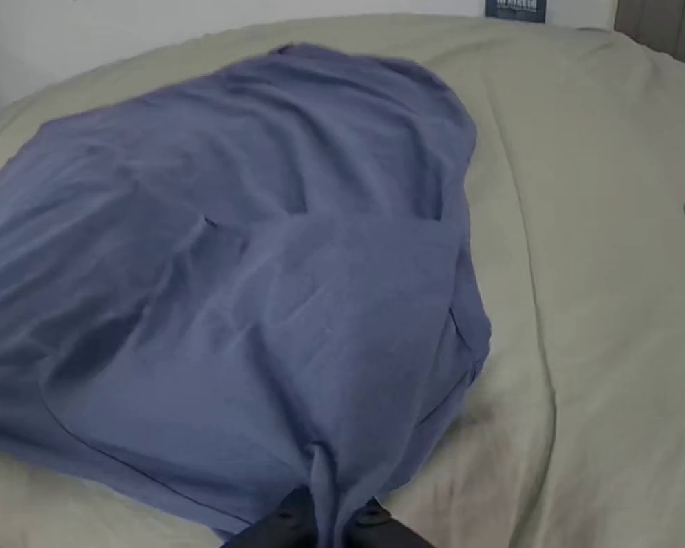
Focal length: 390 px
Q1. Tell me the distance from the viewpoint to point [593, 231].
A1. 22.9 cm

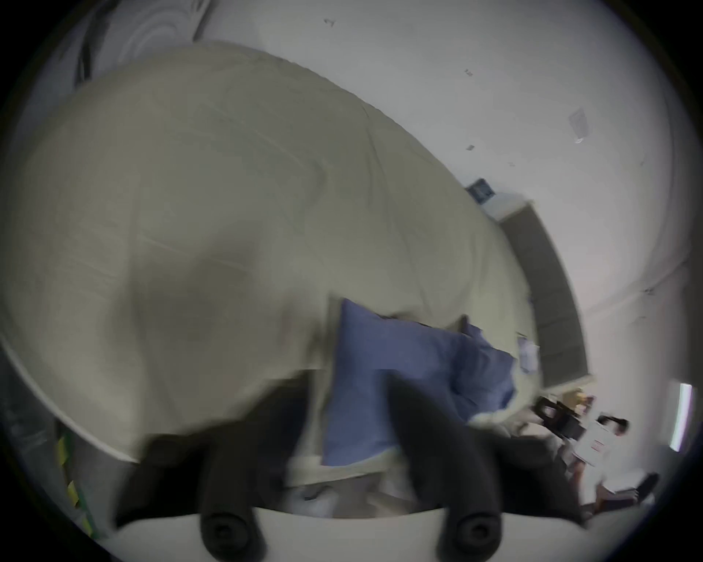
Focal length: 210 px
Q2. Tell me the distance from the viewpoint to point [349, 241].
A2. 25.1 cm

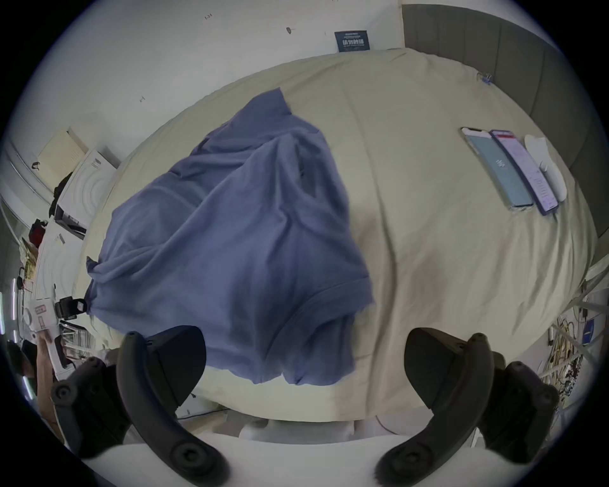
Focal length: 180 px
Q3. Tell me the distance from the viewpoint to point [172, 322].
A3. 18.8 cm

